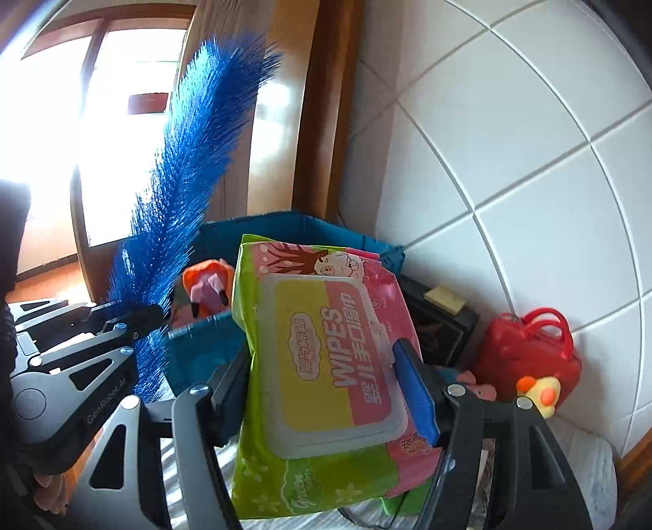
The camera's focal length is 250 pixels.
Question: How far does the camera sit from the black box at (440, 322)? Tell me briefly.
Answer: Somewhere near 56.1 centimetres.

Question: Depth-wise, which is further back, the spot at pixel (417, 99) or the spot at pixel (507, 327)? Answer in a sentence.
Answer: It's the spot at pixel (417, 99).

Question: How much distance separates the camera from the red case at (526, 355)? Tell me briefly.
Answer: 39.0 centimetres or so.

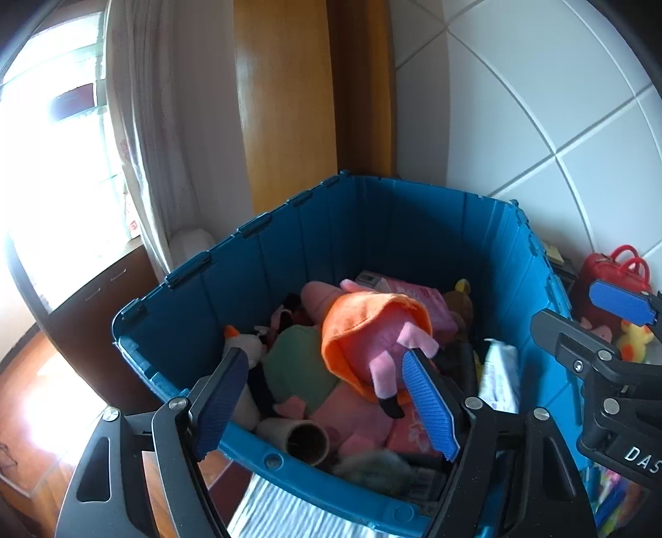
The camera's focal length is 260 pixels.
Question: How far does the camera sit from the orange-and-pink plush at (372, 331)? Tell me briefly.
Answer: Somewhere near 20.2 centimetres.

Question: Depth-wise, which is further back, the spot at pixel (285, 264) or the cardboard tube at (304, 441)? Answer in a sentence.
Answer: It's the spot at pixel (285, 264).

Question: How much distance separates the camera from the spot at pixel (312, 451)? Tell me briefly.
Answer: 19.0 centimetres or so.

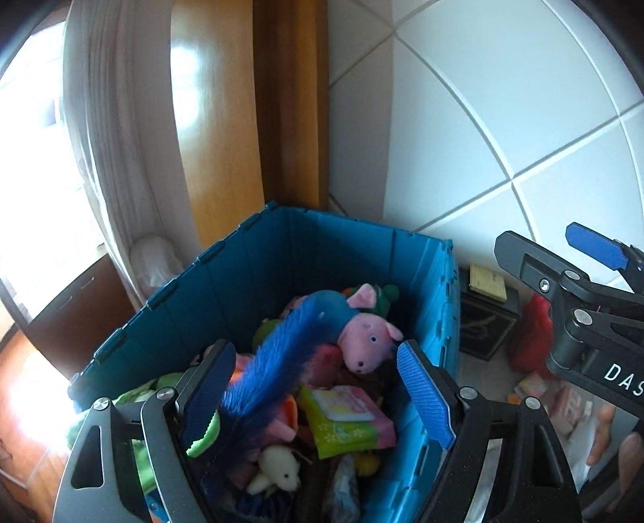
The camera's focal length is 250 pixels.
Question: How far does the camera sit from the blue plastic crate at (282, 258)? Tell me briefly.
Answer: Somewhere near 57.4 centimetres.

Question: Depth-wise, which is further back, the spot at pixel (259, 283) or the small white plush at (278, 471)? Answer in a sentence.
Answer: It's the spot at pixel (259, 283).

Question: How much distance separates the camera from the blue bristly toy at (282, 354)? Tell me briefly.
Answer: 26.5 centimetres or so.

